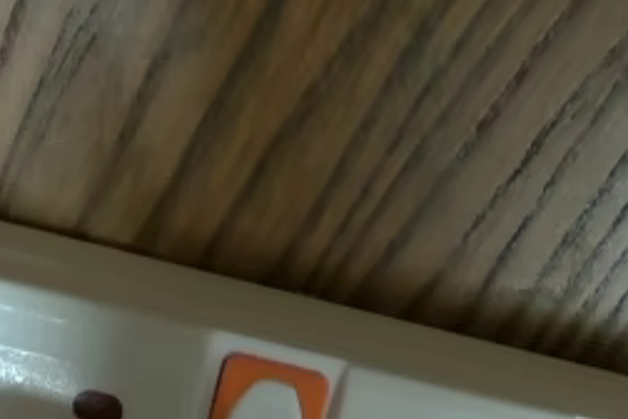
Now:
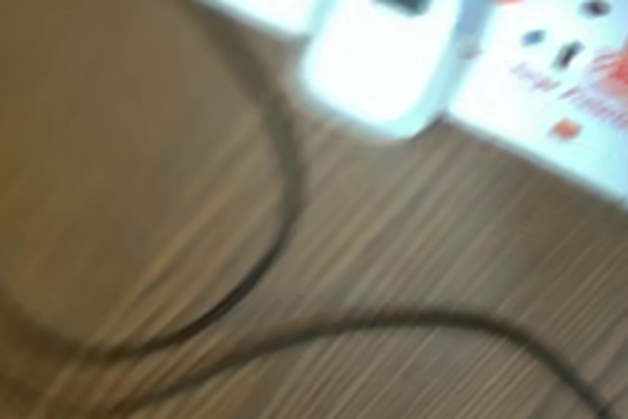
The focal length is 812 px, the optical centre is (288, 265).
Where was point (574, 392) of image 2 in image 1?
out of view
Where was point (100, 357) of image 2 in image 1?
out of view
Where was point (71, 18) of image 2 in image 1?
out of view
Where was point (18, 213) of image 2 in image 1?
out of view
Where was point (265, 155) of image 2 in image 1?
out of view
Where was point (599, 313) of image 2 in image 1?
out of view
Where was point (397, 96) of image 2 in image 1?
out of view
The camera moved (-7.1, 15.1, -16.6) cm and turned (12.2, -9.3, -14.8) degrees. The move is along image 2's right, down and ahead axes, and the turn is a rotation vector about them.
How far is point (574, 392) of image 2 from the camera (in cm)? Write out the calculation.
Same point in image 1: out of view, so can't triangulate
Estimated depth ≈ 32.2 cm
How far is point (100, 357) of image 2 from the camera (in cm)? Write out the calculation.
Same point in image 1: out of view, so can't triangulate
Estimated depth ≈ 37.2 cm
